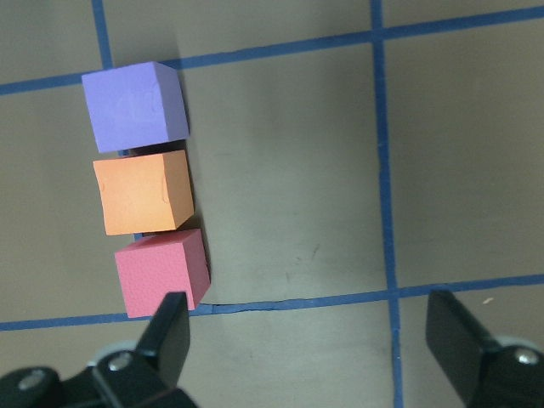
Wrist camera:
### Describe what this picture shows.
A purple, an orange and a pink cube sit in a row on a grayish-tan surface marked with blue lines, with black gripper fingers at the bottom edge.

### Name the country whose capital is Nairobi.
Kenya

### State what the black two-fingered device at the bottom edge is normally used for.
It is used for grasping and moving objects.

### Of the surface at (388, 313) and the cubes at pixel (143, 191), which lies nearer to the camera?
The cubes at pixel (143, 191)

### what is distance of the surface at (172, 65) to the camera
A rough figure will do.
Approximately 36 cm

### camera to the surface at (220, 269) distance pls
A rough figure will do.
Approximately 39 cm

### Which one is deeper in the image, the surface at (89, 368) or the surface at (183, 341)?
The surface at (183, 341)

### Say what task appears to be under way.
The gripper seems to be picking up or arranging colored blocks on a marked surface.

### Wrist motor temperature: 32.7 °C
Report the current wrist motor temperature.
32.7 °C

